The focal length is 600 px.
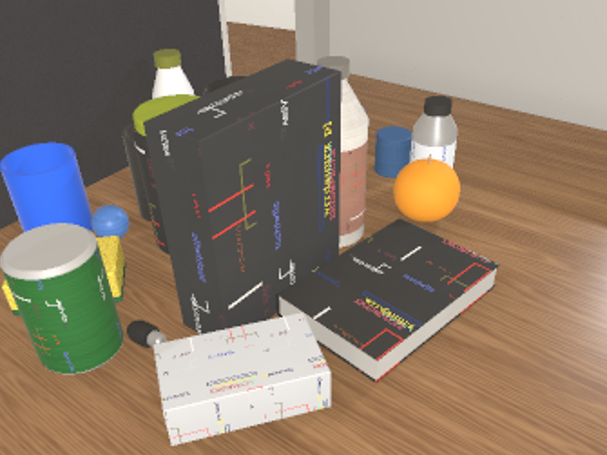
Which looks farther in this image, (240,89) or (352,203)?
(352,203)

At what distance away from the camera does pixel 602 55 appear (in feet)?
2.797

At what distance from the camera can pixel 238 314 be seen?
1.675 feet

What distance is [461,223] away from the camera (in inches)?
26.75

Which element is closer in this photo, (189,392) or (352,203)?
(189,392)

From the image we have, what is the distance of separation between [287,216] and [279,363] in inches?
5.22

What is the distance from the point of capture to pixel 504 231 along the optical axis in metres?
0.665

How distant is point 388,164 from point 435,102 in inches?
4.04

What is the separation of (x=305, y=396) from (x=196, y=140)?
20.3cm

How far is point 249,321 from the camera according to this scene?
0.527 m

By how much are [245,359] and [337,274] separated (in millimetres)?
145

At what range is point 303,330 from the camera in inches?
18.92

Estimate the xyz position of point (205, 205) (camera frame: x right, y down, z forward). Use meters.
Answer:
(-0.071, -0.015, 0.439)

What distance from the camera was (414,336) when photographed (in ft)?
1.651

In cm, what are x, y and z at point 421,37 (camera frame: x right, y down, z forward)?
(18.7, -30.2, 100.6)

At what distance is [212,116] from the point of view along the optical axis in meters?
0.444
